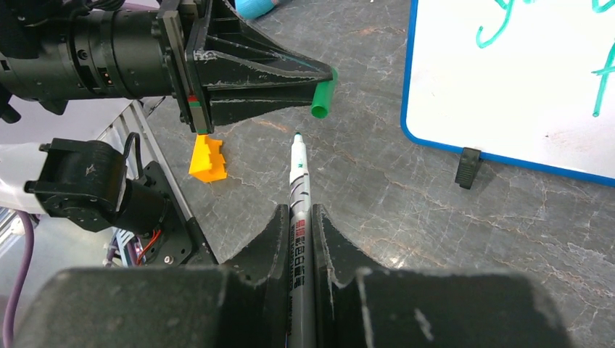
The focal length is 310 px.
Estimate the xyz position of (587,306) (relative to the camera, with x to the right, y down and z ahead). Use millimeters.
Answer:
(186, 87, 206)

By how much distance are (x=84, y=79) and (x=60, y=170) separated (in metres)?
0.17

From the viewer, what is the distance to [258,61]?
0.20 meters

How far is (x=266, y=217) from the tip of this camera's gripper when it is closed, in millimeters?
216

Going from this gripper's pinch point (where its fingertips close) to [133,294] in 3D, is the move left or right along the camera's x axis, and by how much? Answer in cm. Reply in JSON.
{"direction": "left", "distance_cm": 1.6}

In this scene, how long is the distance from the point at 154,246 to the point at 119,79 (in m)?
0.27

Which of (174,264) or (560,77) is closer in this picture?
(560,77)

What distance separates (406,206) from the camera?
28.9 cm

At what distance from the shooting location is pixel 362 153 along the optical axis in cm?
33.4

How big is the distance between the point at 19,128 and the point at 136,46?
0.54 m

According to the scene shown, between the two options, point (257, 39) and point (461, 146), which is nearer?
point (257, 39)

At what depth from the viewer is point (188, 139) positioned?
493 mm

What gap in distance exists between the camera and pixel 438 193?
0.28m

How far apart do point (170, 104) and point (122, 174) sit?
0.24 metres

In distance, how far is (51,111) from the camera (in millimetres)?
242

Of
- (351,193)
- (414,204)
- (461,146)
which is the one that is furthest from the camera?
(351,193)

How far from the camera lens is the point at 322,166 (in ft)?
1.15

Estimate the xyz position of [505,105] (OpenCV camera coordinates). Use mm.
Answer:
(149, -52, 231)

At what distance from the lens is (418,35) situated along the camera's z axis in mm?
251

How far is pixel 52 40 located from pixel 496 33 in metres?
0.29

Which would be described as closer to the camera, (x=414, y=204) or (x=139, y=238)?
(x=414, y=204)

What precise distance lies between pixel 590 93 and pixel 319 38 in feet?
1.08

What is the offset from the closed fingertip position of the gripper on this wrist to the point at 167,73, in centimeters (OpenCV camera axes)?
(-8.7, -8.2, 4.9)

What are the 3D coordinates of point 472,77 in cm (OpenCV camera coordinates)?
(12.8, -7.5, 23.8)

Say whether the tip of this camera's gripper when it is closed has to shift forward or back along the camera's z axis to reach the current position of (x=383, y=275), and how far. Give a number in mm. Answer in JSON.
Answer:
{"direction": "back", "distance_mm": 117}

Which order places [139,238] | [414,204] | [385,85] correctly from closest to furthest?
[414,204]
[385,85]
[139,238]

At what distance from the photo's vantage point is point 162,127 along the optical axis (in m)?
0.54
